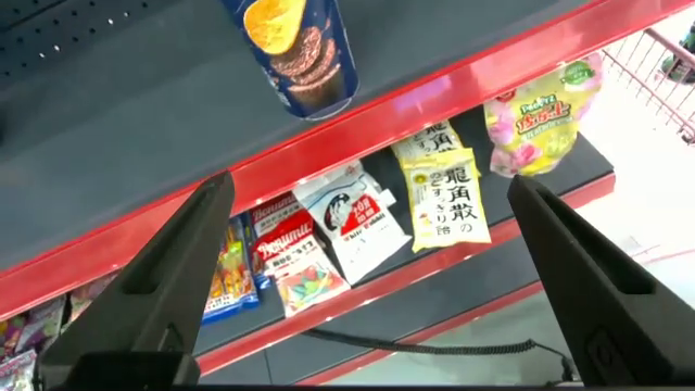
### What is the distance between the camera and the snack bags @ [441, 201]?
63.5 centimeters

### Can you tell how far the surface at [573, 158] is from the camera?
63.7 centimeters

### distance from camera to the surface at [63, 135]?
37.4 centimeters

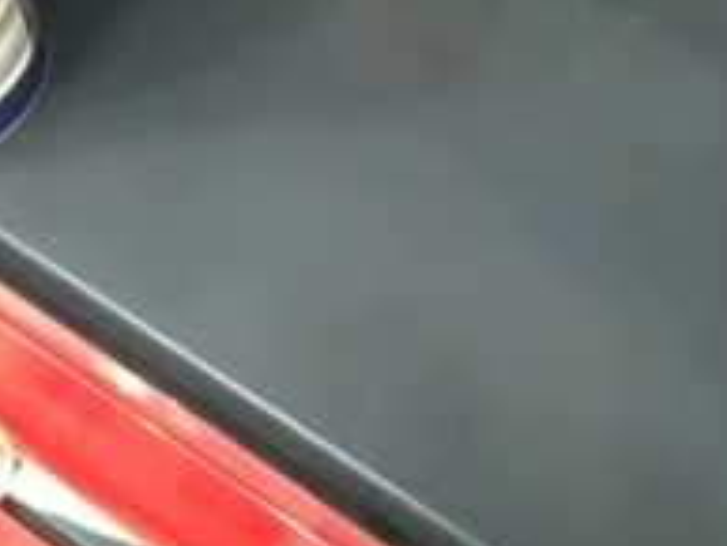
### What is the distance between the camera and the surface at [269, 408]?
24.1 centimeters

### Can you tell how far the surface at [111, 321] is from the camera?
25.2 centimeters

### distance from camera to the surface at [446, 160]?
27.3 centimeters

